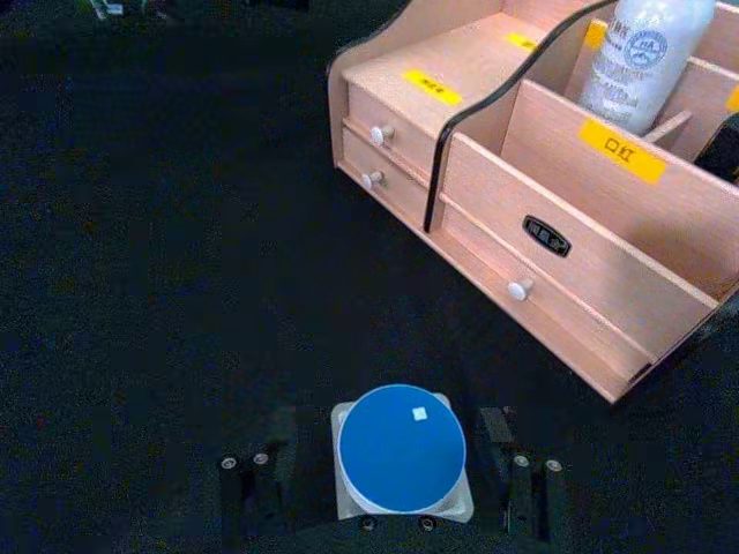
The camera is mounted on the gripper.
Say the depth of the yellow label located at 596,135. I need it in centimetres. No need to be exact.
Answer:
26 centimetres
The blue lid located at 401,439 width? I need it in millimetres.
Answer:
52 millimetres
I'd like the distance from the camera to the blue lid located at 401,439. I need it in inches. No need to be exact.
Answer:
7 inches
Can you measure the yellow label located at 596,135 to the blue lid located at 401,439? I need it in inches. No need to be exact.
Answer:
8 inches
